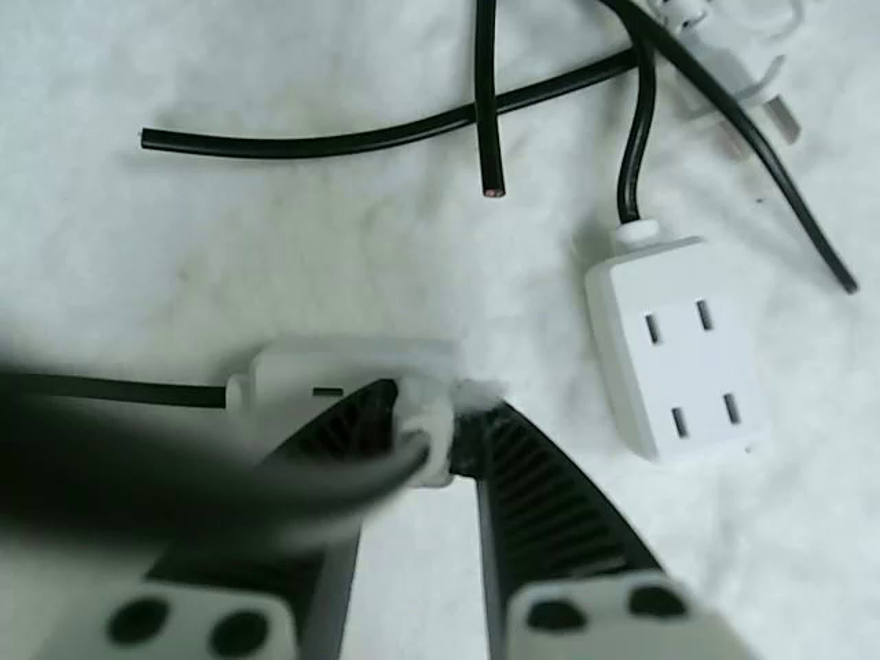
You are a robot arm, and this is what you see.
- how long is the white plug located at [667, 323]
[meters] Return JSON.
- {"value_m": 0.048}
